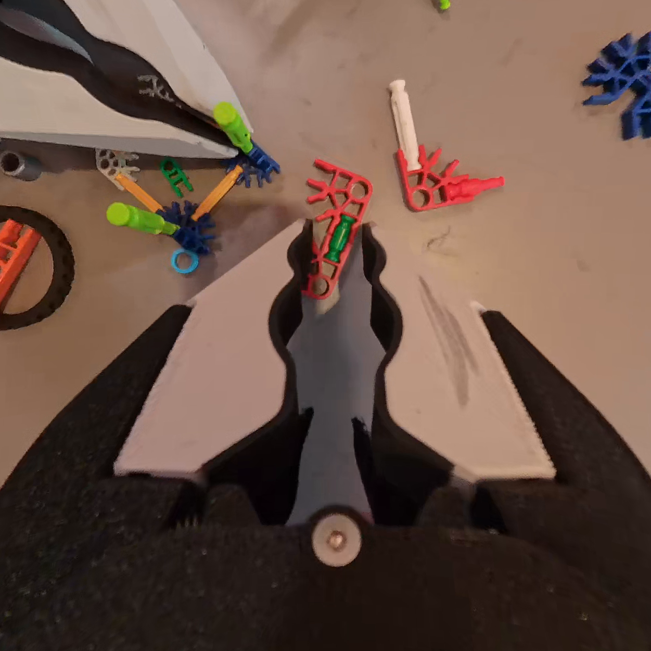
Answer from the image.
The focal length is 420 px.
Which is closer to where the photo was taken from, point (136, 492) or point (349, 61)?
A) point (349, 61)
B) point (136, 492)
B

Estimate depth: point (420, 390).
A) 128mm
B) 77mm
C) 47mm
B

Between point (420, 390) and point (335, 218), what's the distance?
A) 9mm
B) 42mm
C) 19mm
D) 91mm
D

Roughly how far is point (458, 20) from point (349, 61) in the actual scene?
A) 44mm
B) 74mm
A

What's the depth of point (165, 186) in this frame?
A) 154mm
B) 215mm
A

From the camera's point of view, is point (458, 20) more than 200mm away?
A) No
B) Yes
A

